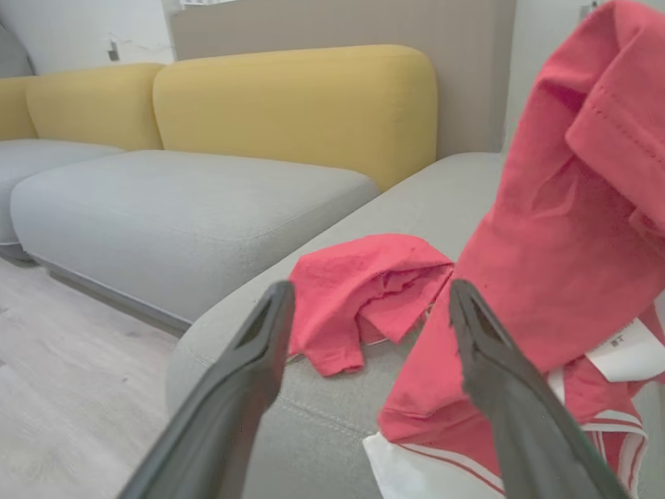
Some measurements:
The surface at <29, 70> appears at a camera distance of 2.76 metres.
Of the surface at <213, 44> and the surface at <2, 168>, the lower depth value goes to the surface at <2, 168>.
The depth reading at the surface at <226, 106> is 1.47 metres.
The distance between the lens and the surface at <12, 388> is 0.98 metres.
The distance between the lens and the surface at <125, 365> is 1.01 metres.
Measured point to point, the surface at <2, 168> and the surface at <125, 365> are 1.04 metres apart.
